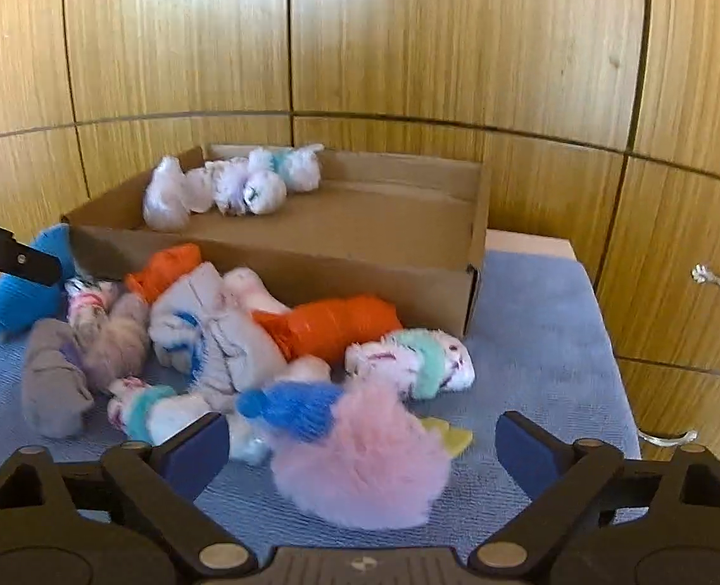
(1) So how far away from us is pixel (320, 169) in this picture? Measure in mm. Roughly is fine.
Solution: Roughly 452 mm from the viewpoint.
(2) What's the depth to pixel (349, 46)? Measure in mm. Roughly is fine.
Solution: The depth is 390 mm.
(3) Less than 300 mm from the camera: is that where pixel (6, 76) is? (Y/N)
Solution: N
